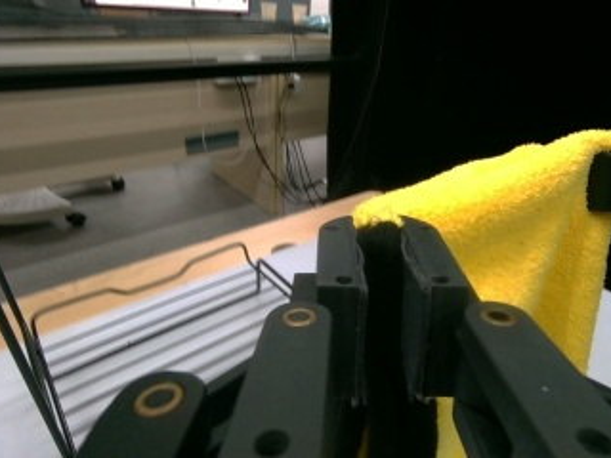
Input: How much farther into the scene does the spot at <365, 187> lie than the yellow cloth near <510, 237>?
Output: 152.0 cm
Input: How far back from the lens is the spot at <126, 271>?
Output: 49.5 cm
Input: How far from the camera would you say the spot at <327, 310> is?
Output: 7.0 cm
